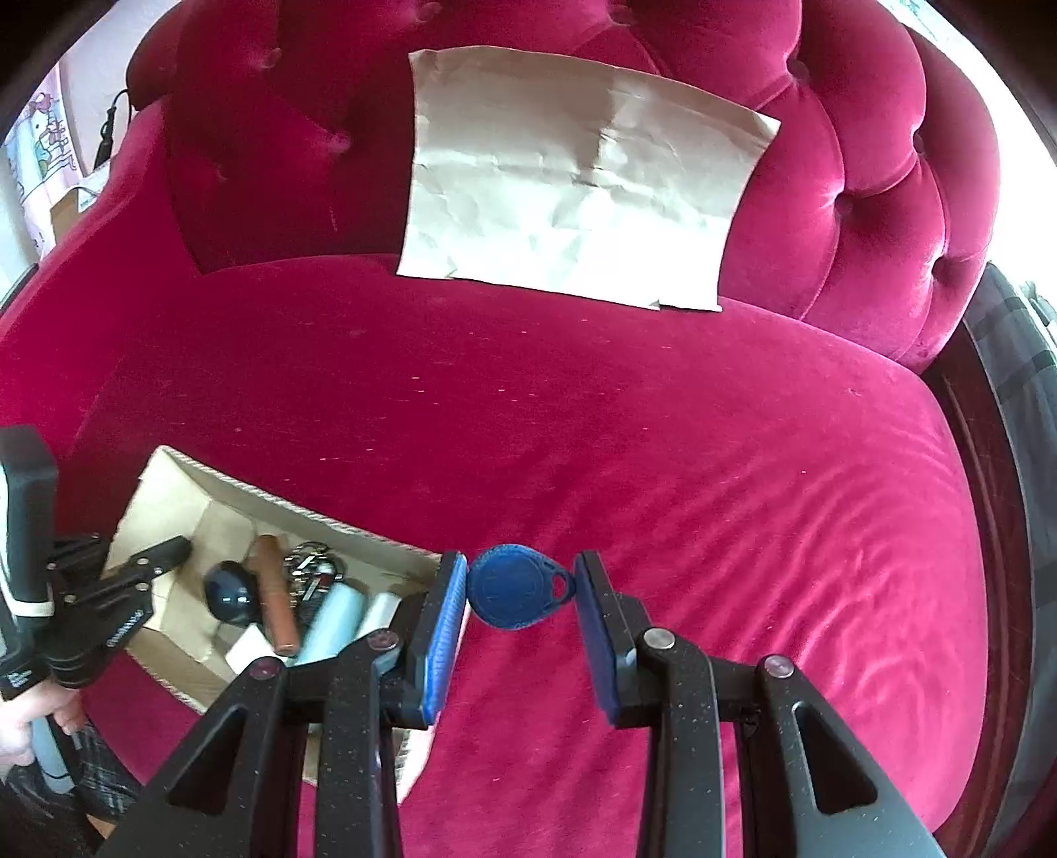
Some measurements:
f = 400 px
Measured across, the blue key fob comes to 2.8 centimetres.
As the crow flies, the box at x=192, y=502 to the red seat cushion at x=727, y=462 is 38.2 centimetres.
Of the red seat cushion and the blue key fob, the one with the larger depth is the red seat cushion.
